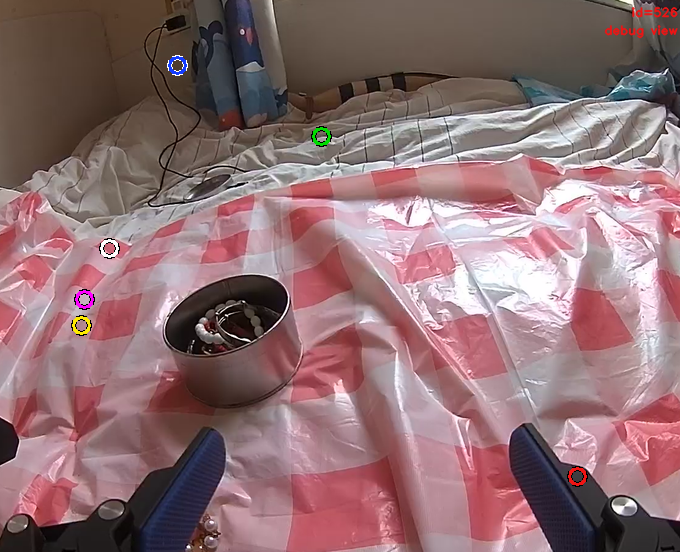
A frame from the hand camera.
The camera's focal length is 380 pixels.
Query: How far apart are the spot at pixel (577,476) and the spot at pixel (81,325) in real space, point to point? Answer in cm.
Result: 43.9 cm
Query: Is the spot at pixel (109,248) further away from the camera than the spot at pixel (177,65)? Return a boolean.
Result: false
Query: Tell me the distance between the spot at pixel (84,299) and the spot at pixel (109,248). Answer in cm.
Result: 15.1 cm
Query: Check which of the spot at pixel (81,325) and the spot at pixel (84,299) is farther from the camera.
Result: the spot at pixel (84,299)
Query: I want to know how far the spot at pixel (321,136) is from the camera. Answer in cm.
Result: 82.0 cm
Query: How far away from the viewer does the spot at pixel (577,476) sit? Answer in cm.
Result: 7.0 cm
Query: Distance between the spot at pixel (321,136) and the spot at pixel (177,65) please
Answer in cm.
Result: 59.7 cm
